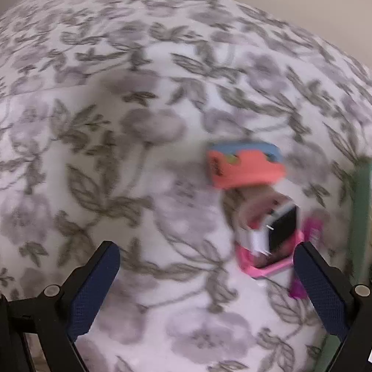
Operator: How far off is the surface at x=119, y=32 from whoever took this picture, in mm? A rough figure will do.
Robot: 272 mm.
Operator: The surface at x=35, y=90 is how far from the camera, in mm? A rough figure will do.
Robot: Close to 234 mm.
Operator: Estimate depth: the surface at x=147, y=128. Give it in mm. A rough figure will do.
Robot: 223 mm, roughly.
Operator: Distance of the smartwatch at x=279, y=229 relative to the surface at x=119, y=32, in mm? A rough figure will do.
Robot: 334 mm or so.
Operator: Distance of the surface at x=136, y=74 relative to the surface at x=167, y=353, in mm? A rough figure will do.
Robot: approx 294 mm
Operator: Tell me the distance between the camera and the smartwatch at x=279, y=229. Give it in mm. A rough figure will do.
Robot: About 153 mm from the camera.
Operator: How far is the surface at x=147, y=128 located from the surface at x=345, y=140, in mm? A rough figure will do.
Robot: It's about 241 mm.
